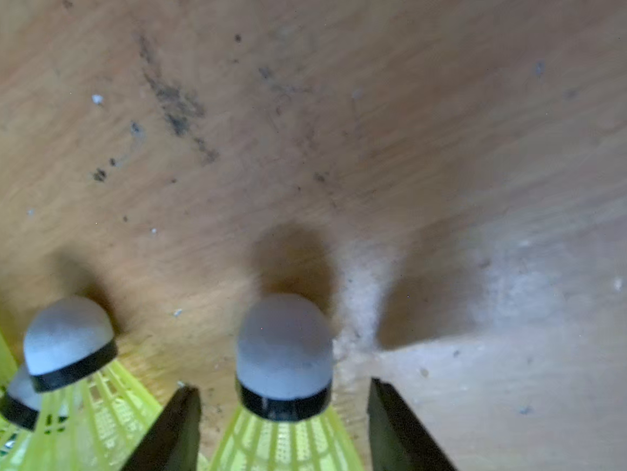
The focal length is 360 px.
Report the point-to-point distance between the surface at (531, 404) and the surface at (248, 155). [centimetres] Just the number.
9.6
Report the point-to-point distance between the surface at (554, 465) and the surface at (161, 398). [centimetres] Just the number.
12.9
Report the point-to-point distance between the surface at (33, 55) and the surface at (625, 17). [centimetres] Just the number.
13.7
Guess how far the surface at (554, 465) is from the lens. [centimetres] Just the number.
11.5
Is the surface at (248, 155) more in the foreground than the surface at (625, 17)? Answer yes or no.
no
